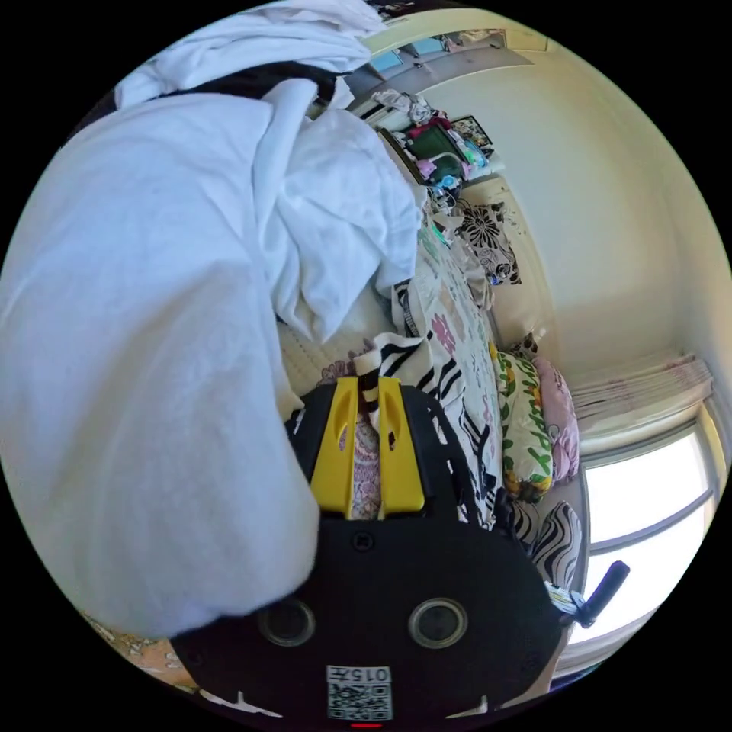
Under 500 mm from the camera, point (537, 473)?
no

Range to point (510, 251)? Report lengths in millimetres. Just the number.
1187

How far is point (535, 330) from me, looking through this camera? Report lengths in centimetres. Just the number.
153.2

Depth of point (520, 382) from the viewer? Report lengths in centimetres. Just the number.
115.1

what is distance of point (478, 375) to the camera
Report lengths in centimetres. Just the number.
66.8

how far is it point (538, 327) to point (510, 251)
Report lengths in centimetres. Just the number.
74.6

